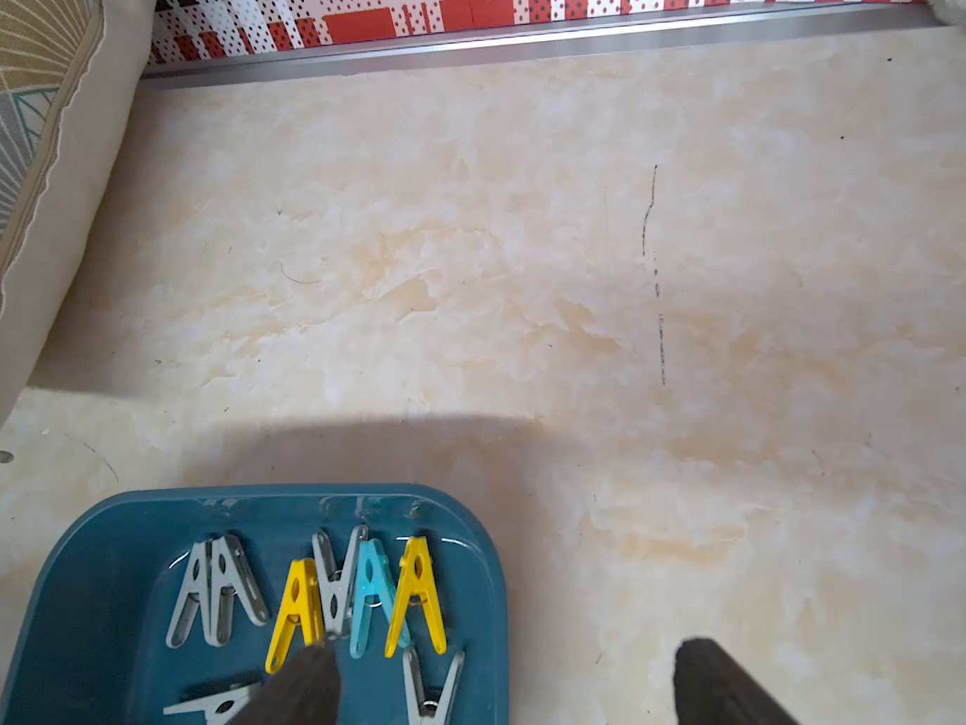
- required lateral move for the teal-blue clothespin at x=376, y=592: left
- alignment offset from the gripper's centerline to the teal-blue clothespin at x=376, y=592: left: 7cm, down: 11cm
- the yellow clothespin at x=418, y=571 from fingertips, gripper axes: left: 4cm, down: 10cm, forward: 13cm
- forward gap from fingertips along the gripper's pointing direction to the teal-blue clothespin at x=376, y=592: 13cm
